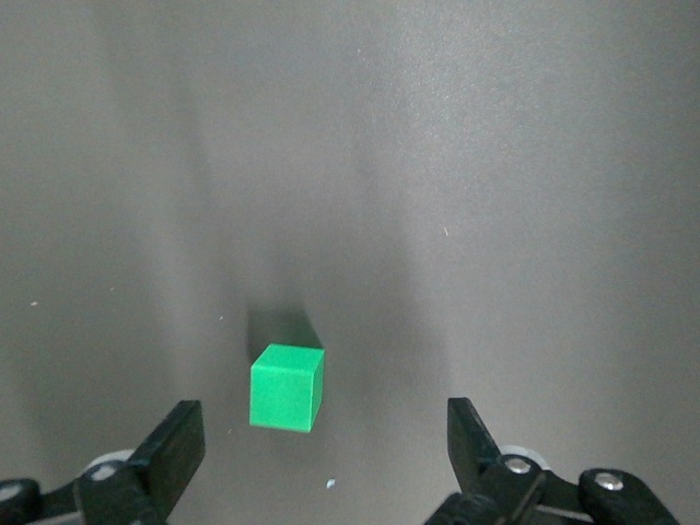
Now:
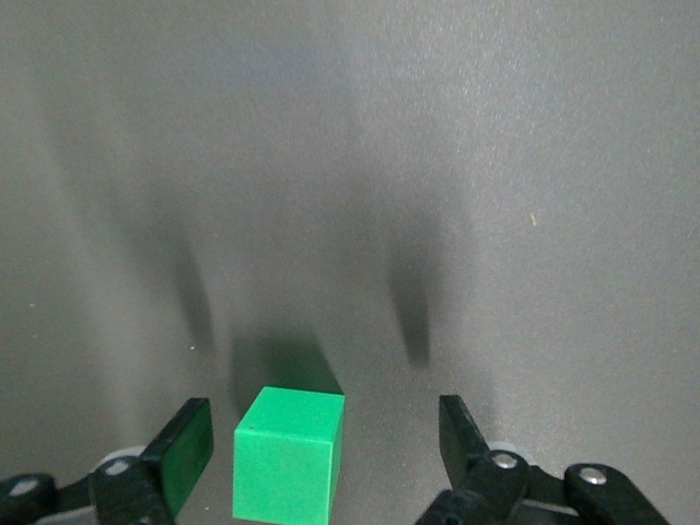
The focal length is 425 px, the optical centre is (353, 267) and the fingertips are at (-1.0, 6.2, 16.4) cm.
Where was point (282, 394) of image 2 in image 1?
[282, 349]
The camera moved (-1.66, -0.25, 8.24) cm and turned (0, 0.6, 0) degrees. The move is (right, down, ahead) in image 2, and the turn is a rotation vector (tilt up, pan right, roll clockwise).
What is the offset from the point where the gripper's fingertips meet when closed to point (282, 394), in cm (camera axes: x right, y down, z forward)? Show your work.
In image 1: (282, 349)
Lens distortion: small
Without the rotation = (282, 349) rotated by (0, -0.6, 0) degrees = (277, 349)
Shift in y = 349 - 394 = -45 px
Pixels from centre = 349 - 267 = 82 px
Depth = (focal length * move down - pixels from centre * move ahead) / shift = (425 * (-0.25) - 82 * 8.24) / (-45) = (-106.25 - 675.68) / (-45) = -781.93 / (-45) = 17.4 cm
Right of the camera = (x - centre x) * depth / focal length = (282 - 353) * 17.4 / 425 = -2.9 cm
Down from the camera = (y - centre y) * depth / focal length = (394 - 267) * 17.4 / 425 = 5.2 cm
Offset = (right, down, depth) - fingertips = (-2.9, 5.2, 17.4) - (-1.0, 6.2, 16.4) = (-1.9, -1.0, 1.0) cm
Between the fingers? maybe
